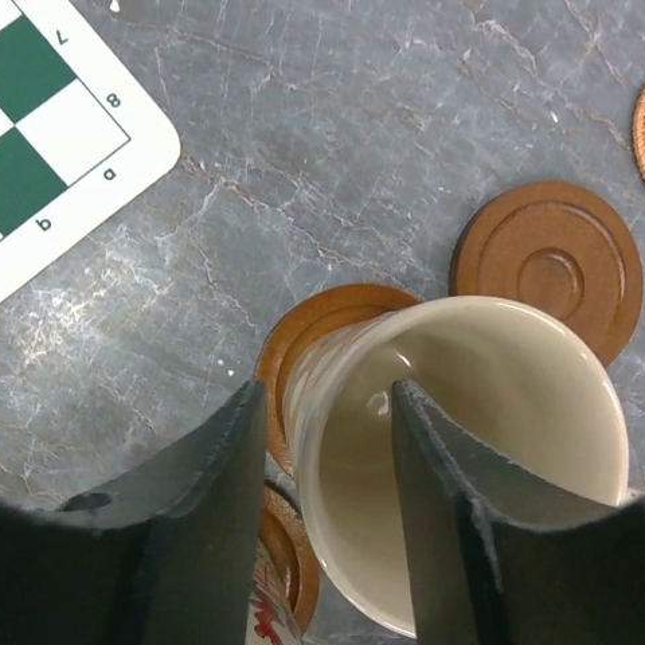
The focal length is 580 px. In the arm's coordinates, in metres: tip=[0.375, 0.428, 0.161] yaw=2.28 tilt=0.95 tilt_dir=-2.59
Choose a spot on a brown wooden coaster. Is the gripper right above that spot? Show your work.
Brown wooden coaster: at (348, 303)
Spot straight below the gripper: (331, 391)
Error right in the image ≈ 0.036 m
Error up in the image ≈ 0.034 m
Image right, in the arm's axes = (cos(yaw), sin(yaw)) = (cos(2.28), sin(2.28)) = (-0.651, 0.759)
Image up, in the arm's axes = (-sin(yaw), cos(yaw)) = (-0.759, -0.651)
Move = error right × image right + error up × image up = 0.036 × (-0.651, 0.759) + 0.034 × (-0.759, -0.651) = (-0.049, 0.005) m
New position = tip + move = (0.375, 0.428) + (-0.049, 0.005) = (0.326, 0.433) m
Distance to move = √((-0.049)² + 0.005²) = 0.049 m
Lined up (within 0.02 m)? 0.049 ≥ 0.02, so no
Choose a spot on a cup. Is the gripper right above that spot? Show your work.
Cup: at (499, 362)
Spot straight below the gripper: (331, 391)
Error right in the image ≈ 0.062 m
Error up in the image ≈ 0.006 m
Image right, in the arm's axes = (cos(yaw), sin(yaw)) = (cos(2.28), sin(2.28)) = (-0.651, 0.759)
Image up, in the arm's axes = (-sin(yaw), cos(yaw)) = (-0.759, -0.651)
Move = error right × image right + error up × image up = 0.062 × (-0.651, 0.759) + 0.006 × (-0.759, -0.651) = (-0.045, 0.043) m
New position = tip + move = (0.375, 0.428) + (-0.045, 0.043) = (0.330, 0.471) m
Distance to move = √((-0.045)² + 0.043²) = 0.062 m
Lined up (within 0.02 m)? 0.062 ≥ 0.02, so no
